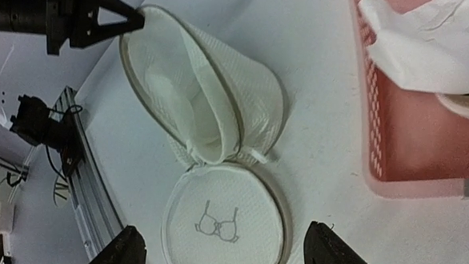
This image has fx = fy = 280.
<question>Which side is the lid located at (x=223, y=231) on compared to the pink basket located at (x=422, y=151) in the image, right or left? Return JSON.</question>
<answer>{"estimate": "left"}</answer>
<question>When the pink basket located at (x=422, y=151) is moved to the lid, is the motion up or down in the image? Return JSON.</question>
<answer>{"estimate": "down"}</answer>
